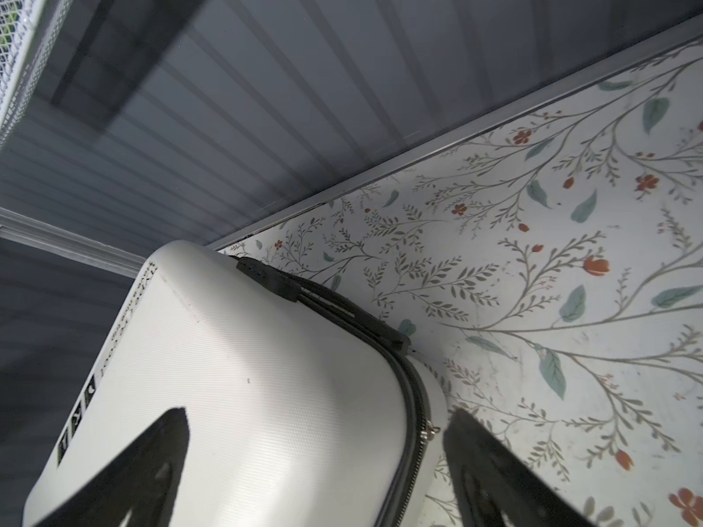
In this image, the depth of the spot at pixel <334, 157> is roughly 17.8 inches.
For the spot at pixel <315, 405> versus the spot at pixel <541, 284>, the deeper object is the spot at pixel <541, 284>.
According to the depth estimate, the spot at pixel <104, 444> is 8.4 inches from the camera.
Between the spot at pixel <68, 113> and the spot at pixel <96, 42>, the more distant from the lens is the spot at pixel <68, 113>.
